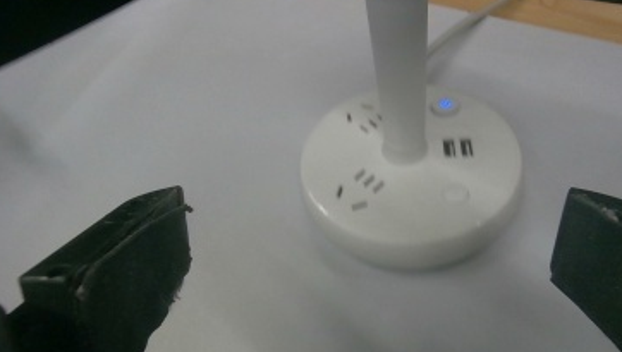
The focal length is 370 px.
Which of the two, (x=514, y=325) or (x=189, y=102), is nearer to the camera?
(x=514, y=325)

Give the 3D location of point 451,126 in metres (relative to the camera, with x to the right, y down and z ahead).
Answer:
(0.077, -0.027, 0.201)

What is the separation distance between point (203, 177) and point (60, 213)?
10.1 cm

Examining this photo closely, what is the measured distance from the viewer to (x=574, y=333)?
0.150m

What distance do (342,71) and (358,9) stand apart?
0.103m

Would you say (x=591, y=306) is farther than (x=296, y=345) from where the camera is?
No

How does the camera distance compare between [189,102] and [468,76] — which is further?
[189,102]

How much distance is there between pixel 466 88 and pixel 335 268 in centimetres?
16.4

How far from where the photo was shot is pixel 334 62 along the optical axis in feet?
1.034

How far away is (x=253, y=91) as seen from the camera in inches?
12.25

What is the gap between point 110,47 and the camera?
418 millimetres

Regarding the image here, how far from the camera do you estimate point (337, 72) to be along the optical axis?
304 mm

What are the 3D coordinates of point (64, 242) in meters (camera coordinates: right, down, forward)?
(-0.154, 0.042, 0.241)

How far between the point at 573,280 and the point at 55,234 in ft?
0.926

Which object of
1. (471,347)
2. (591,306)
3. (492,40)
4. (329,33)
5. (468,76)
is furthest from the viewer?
(329,33)

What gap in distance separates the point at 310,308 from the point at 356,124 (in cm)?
10.4

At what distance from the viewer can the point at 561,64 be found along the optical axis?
0.853ft

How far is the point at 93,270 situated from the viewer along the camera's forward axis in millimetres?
58

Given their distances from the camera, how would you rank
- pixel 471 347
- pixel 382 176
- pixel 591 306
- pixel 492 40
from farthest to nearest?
pixel 492 40 → pixel 382 176 → pixel 471 347 → pixel 591 306

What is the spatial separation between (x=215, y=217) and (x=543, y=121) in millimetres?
215

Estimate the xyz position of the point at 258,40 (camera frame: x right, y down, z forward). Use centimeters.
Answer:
(-5.0, -13.2, 36.7)

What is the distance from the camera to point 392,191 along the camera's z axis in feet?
0.593

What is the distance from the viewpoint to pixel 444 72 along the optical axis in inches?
10.93
